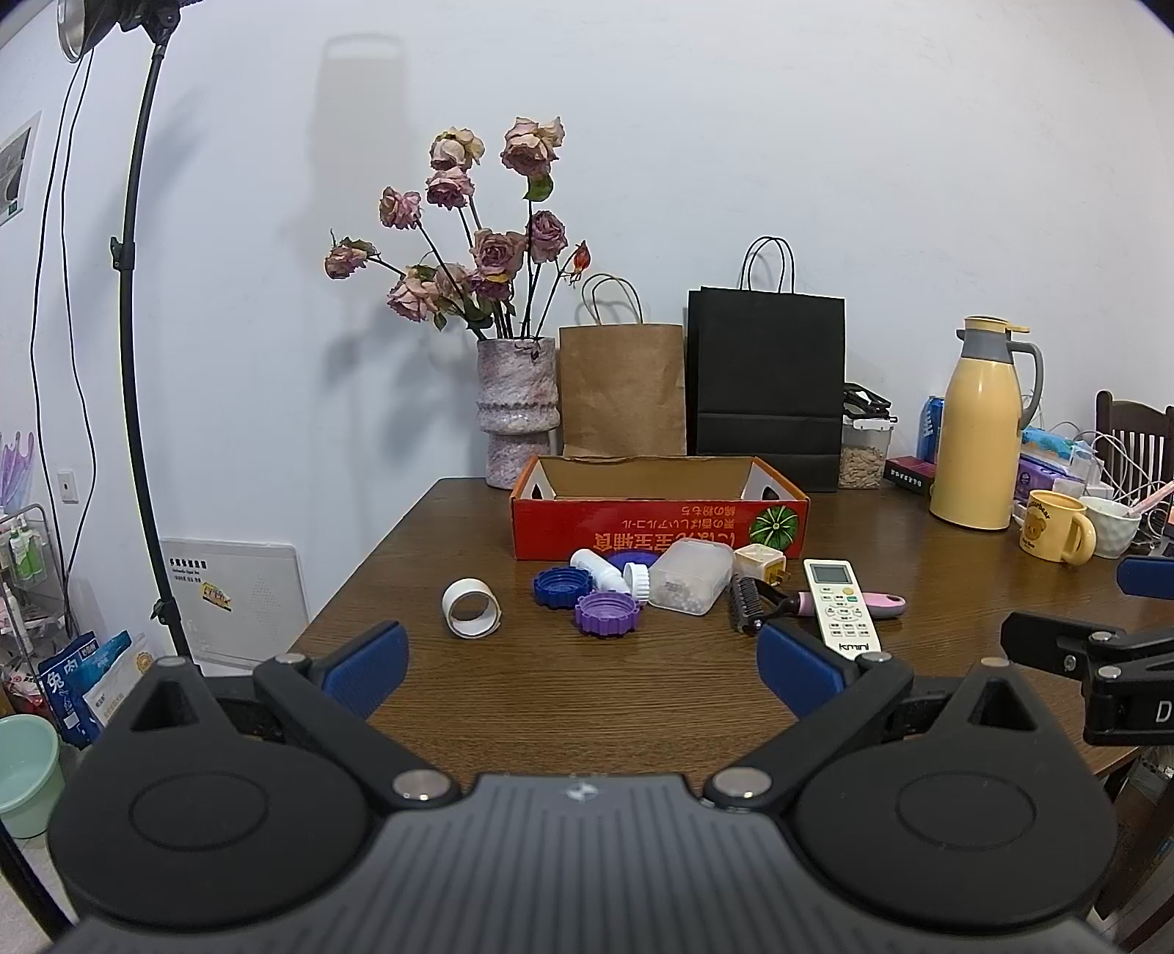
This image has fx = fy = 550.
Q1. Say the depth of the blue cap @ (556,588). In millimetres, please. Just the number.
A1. 497

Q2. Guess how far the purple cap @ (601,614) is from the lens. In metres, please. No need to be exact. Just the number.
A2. 0.44

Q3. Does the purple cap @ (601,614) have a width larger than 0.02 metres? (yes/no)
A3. yes

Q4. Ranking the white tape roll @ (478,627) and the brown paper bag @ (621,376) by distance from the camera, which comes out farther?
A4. brown paper bag

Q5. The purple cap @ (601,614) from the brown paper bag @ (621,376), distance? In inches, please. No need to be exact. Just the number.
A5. 21

